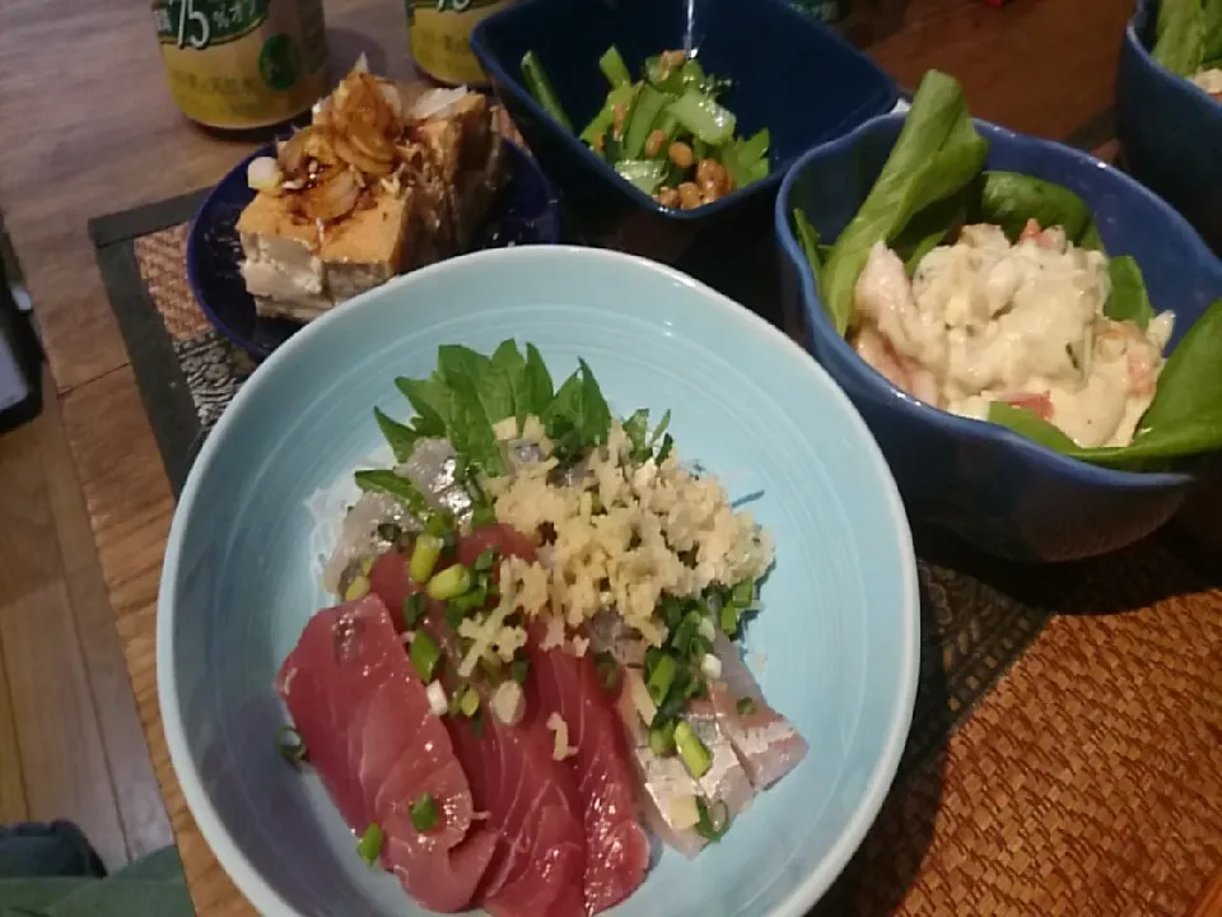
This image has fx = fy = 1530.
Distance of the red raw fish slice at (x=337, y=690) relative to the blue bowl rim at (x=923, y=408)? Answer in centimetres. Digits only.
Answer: 17.0
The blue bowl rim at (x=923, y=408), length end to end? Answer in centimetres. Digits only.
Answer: 12.8
